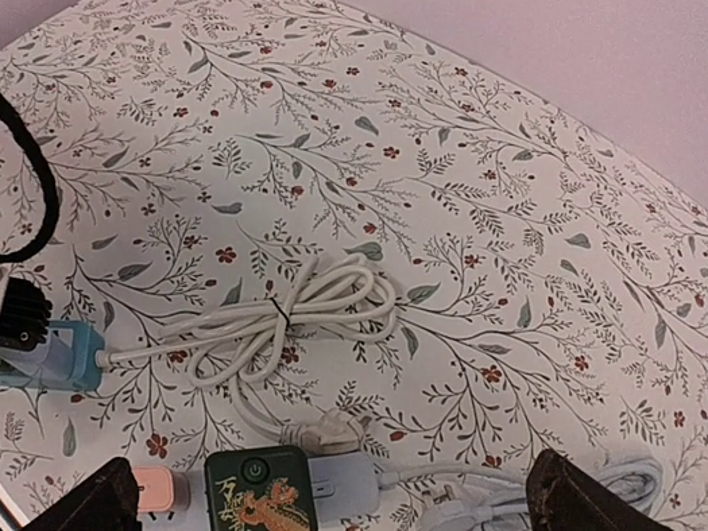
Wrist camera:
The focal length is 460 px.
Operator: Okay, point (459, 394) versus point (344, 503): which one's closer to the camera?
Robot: point (344, 503)
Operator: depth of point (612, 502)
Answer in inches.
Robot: 2.7 inches
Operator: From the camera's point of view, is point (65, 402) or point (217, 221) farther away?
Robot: point (217, 221)
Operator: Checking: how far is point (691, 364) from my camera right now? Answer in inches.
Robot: 14.9 inches
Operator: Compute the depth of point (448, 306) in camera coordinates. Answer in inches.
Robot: 15.1 inches
